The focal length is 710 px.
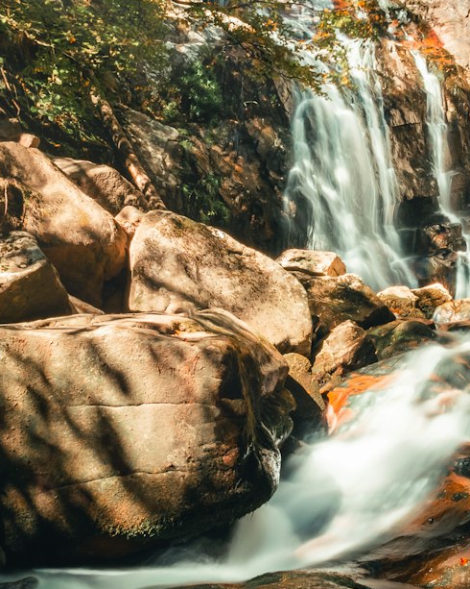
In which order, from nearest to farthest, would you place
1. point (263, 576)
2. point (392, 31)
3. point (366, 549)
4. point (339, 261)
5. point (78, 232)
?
point (263, 576), point (366, 549), point (78, 232), point (339, 261), point (392, 31)

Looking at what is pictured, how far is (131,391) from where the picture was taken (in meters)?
5.93

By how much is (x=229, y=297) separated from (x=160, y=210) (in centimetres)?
152

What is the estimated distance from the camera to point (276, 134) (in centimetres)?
1609

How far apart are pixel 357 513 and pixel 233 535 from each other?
1.37m

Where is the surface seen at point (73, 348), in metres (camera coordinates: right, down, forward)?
(-1.34, 0.46, 6.03)

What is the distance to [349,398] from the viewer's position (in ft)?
29.8

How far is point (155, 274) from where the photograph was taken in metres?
8.94

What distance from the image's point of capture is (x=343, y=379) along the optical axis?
380 inches

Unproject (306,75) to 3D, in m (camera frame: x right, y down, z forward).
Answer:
(1.04, -3.11, 10.28)

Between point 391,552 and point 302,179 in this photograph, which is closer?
point 391,552

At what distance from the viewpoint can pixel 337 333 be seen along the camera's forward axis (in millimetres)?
10359

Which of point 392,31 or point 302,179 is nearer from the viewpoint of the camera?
point 302,179

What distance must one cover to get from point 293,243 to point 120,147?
4.74m

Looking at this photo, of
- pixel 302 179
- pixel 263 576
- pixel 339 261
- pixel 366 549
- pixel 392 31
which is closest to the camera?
pixel 263 576

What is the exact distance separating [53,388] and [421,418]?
4462mm

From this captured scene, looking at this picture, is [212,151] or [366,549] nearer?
[366,549]

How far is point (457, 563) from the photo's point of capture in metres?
5.04

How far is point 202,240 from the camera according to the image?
961 centimetres

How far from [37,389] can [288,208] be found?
1015 centimetres

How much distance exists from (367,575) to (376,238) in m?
11.6

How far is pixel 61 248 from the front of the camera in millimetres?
8380

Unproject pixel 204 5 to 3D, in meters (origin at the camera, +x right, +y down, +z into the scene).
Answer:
(-0.40, -4.06, 10.38)
